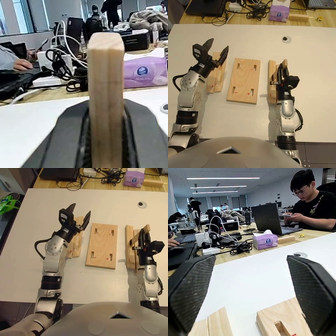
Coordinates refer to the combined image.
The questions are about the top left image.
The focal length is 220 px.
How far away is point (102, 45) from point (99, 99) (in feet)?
0.064

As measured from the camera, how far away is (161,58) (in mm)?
523

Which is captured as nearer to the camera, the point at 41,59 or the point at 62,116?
the point at 62,116

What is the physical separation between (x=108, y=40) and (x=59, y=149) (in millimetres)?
43

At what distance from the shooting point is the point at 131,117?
0.261ft

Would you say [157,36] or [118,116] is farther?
[157,36]

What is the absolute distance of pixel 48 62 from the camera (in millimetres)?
803

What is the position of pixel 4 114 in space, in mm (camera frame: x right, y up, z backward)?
(-170, -67, -488)

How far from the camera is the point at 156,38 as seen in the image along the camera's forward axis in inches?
58.16

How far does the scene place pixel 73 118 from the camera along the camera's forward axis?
8.2 centimetres

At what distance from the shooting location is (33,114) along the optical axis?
18.03 inches

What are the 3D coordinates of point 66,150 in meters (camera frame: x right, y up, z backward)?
(-0.005, -0.020, -0.067)

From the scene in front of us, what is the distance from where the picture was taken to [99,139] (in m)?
0.083

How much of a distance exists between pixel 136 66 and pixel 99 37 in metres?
0.465

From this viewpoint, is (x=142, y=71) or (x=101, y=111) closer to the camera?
(x=101, y=111)

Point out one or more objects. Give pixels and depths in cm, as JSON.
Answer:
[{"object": "wooden bar", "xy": [105, 79], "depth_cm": 7.6}]

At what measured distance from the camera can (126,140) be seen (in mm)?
74

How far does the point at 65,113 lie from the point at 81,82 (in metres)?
0.515
